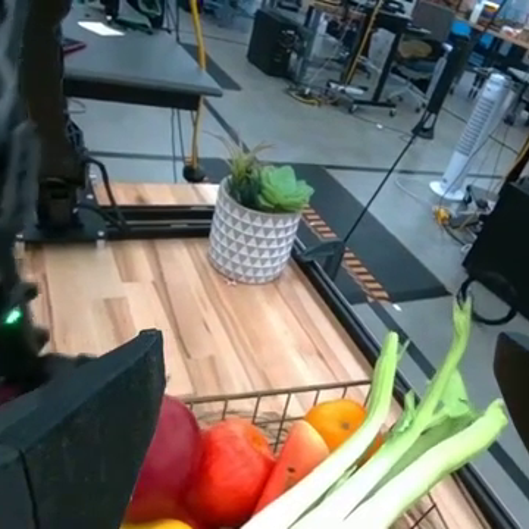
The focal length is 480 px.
lateral/vertical alignment correction for the red apple located at <171, 460>
No need to be exact.
9 centimetres to the left / 16 centimetres down.
What lateral and vertical jog brings the TCP onto the line toward the leek located at <294, 506>? No need to be exact.
1 centimetre to the left / 19 centimetres down.
How much more must the gripper move forward for its fingers to be level with the red apple located at <171, 460>? No need to be exact.
Approximately 14 centimetres.
What is the projected distance from the fingertips to the leek located at <294, 506> along the approach direction? No need to be exact.
Approximately 13 centimetres.
